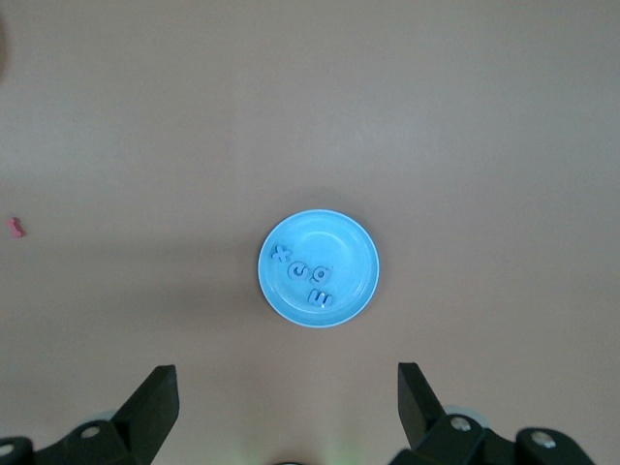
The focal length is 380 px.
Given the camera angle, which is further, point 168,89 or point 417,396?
point 168,89

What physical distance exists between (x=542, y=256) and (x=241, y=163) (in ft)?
1.75

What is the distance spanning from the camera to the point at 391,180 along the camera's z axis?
0.62m

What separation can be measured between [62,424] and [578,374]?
93.8 cm

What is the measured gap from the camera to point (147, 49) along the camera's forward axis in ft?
1.93

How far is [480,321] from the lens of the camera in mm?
652

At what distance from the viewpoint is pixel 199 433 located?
680mm

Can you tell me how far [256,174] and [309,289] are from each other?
0.690 feet

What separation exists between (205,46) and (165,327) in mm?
472

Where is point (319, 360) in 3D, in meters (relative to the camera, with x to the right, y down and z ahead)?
(0.013, 0.224, 0.661)

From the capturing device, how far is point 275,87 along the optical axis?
59.6 centimetres

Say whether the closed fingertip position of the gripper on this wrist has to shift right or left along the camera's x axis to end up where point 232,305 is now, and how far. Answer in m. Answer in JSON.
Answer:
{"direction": "left", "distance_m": 0.127}

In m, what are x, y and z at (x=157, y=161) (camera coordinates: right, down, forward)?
(-0.253, -0.119, 0.612)

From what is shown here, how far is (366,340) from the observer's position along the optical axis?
656mm

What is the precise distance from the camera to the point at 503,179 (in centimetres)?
61.8

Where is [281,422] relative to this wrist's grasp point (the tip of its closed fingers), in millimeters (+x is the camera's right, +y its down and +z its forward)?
(-45, 284, 514)

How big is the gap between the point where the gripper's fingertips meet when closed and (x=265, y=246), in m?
0.46

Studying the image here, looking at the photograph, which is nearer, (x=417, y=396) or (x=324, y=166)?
(x=417, y=396)

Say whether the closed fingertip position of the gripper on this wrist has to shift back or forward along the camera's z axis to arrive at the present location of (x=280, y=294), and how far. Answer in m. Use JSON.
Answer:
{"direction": "forward", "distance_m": 0.468}

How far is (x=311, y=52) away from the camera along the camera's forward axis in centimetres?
58.9

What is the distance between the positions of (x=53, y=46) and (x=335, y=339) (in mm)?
661

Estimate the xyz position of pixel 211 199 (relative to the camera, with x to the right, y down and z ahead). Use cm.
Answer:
(-16.6, -5.8, 62.1)

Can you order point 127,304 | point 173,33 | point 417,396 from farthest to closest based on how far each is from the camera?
point 127,304
point 173,33
point 417,396

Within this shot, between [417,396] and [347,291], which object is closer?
[417,396]

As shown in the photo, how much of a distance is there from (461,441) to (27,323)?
2.550ft

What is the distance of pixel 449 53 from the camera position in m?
0.59

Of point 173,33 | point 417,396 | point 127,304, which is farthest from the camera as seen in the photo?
point 127,304
